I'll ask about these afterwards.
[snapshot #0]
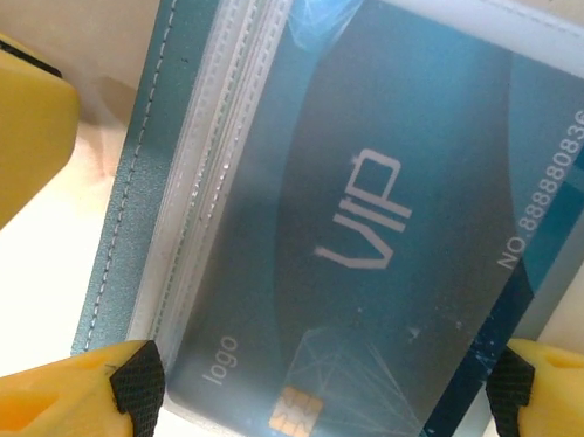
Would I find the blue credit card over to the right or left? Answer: right
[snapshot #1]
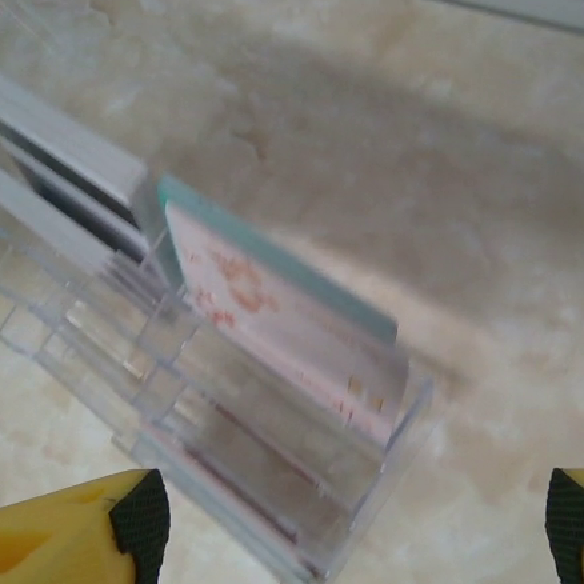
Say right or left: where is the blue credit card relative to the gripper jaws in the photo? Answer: left
